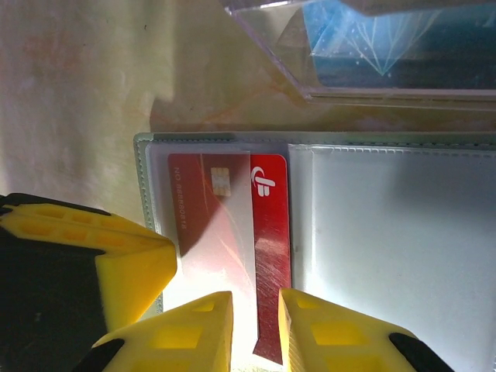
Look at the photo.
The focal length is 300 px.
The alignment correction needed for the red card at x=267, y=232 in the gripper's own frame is 0 cm to the right and 1 cm up.
